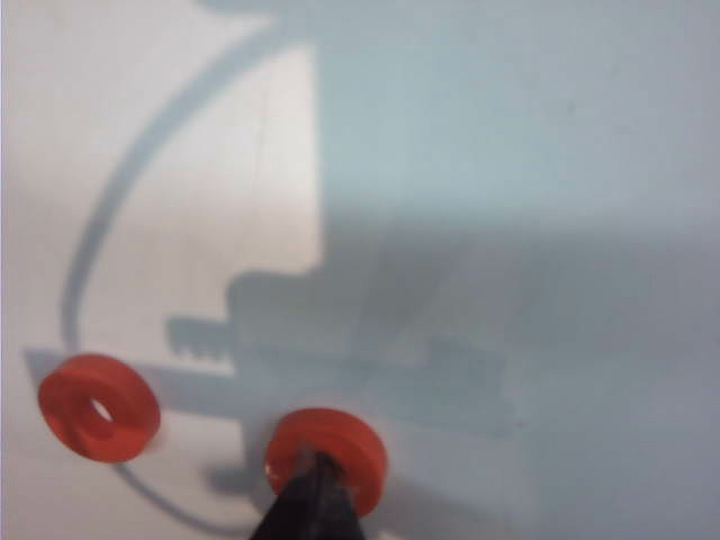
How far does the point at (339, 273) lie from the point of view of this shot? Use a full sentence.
The z-distance from the camera to the point at (339, 273) is 8.5 cm.
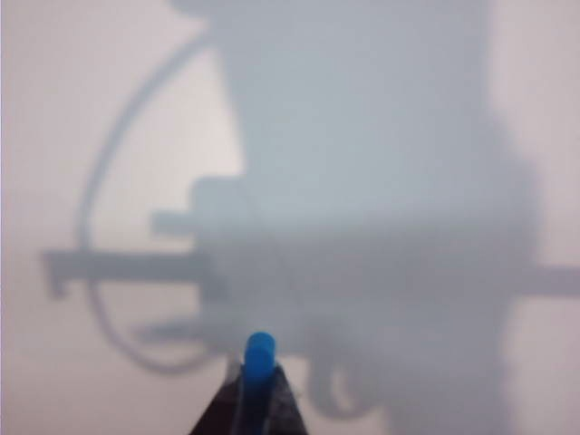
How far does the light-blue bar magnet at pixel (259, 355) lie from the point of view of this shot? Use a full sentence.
The z-distance from the camera to the light-blue bar magnet at pixel (259, 355) is 9.3 cm.
